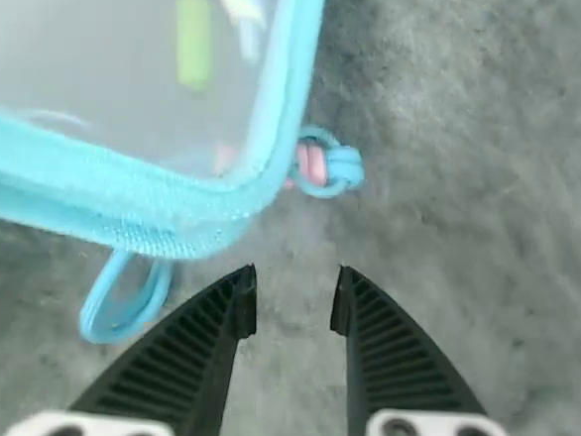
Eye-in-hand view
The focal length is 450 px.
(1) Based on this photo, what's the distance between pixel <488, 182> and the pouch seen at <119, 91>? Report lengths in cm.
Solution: 15.3 cm.
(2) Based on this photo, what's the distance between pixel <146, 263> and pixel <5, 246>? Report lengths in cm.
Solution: 5.6 cm.
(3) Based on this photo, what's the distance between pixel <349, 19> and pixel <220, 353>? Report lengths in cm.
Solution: 14.3 cm.
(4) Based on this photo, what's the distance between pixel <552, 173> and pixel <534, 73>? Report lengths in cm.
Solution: 4.3 cm.
